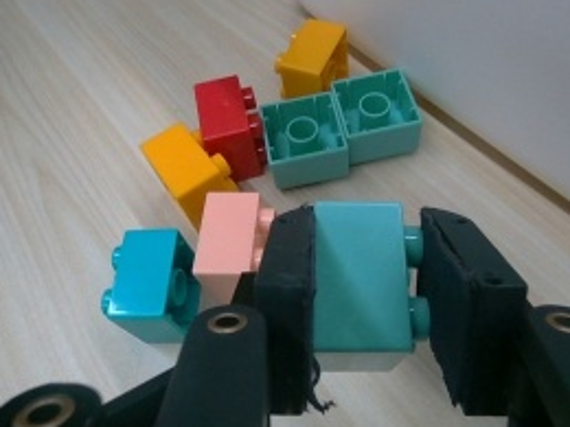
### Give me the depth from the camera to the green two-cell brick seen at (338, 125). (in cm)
19.1 cm

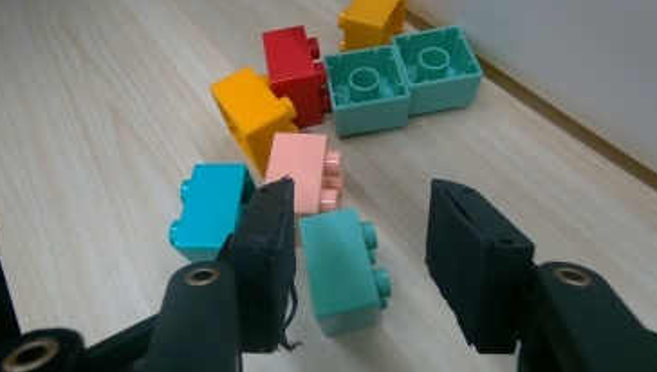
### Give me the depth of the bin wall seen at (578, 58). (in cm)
14.2 cm

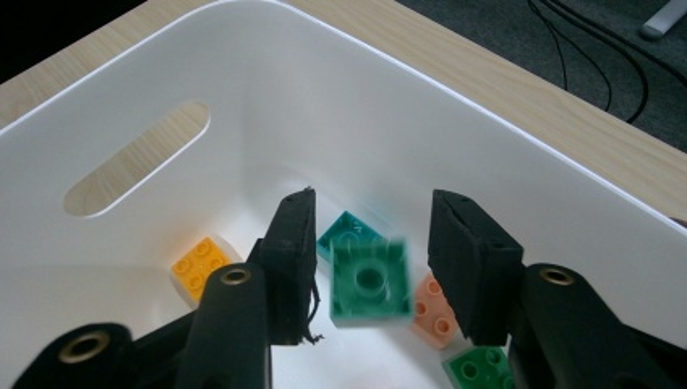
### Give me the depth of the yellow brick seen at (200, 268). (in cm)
23.2 cm

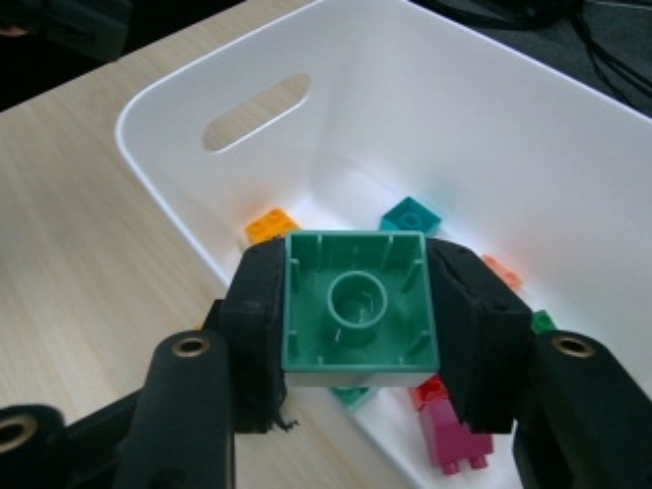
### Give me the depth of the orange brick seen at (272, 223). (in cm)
32.3 cm

